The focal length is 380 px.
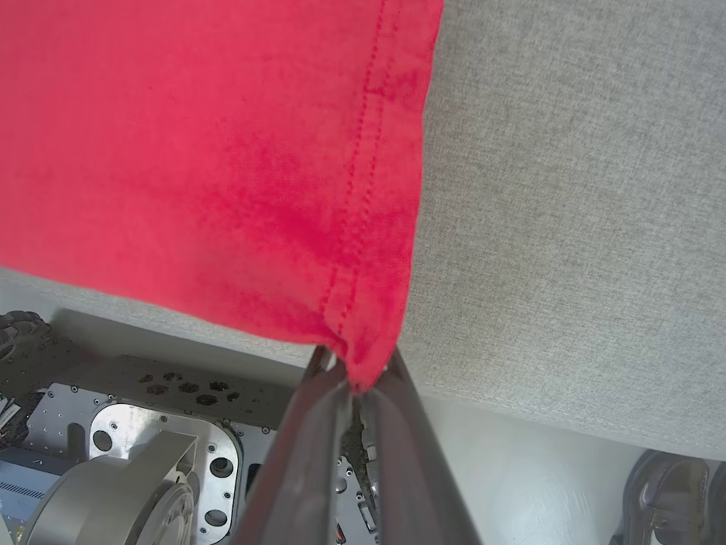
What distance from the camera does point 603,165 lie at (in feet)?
0.430

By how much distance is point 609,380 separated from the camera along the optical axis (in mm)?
149

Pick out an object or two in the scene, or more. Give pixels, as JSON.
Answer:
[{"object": "stitched hem", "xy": [362, 146]}]

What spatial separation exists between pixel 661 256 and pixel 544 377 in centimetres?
6.3

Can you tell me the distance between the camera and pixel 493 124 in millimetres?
130

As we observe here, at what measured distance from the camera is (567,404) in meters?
0.154

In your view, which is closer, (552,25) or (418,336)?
(552,25)

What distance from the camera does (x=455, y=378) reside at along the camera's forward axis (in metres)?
0.157

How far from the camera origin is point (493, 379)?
155 mm

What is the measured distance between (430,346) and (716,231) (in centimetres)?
11.4

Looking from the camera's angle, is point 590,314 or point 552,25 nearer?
point 552,25

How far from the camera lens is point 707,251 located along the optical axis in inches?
5.29

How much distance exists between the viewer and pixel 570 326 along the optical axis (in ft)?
0.478

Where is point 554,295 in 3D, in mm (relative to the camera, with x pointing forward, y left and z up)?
(144, -73, -9)

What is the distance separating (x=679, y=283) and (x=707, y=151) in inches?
1.89

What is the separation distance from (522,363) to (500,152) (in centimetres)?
8.3

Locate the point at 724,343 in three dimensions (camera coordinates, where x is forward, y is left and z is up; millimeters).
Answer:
(141, -141, -28)
